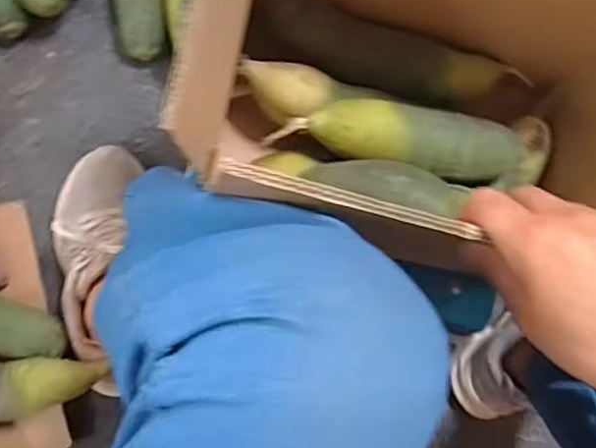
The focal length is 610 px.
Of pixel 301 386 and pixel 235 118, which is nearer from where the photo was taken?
pixel 301 386

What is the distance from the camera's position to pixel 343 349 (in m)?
0.21

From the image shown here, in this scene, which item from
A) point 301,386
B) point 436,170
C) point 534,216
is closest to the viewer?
point 301,386

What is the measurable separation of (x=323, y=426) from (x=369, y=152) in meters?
0.31

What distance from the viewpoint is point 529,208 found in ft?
0.96

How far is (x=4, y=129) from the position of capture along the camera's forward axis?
0.66 m

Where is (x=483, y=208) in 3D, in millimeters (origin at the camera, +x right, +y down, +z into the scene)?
(94, -7, 307)

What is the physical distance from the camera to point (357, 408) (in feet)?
0.70

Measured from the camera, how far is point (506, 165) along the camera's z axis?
0.50 m

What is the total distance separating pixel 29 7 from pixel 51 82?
75 mm

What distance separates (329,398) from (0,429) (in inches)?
21.04

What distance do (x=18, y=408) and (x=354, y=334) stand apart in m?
0.46

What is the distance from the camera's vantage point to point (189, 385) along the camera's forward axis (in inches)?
9.41

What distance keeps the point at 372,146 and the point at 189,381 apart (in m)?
0.30

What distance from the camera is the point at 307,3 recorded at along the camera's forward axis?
1.687ft

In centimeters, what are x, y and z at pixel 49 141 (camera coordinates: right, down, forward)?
(-26.5, -8.7, 65.5)

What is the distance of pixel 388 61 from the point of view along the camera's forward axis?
546 millimetres

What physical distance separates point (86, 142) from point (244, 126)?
0.678 feet

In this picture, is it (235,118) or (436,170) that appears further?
(235,118)

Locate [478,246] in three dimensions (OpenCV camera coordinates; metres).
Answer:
(0.091, 0.011, 0.303)

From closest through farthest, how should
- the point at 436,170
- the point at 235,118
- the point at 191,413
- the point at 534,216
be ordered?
the point at 191,413 → the point at 534,216 → the point at 436,170 → the point at 235,118

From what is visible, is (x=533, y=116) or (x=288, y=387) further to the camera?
(x=533, y=116)

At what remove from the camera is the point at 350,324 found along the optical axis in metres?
0.22
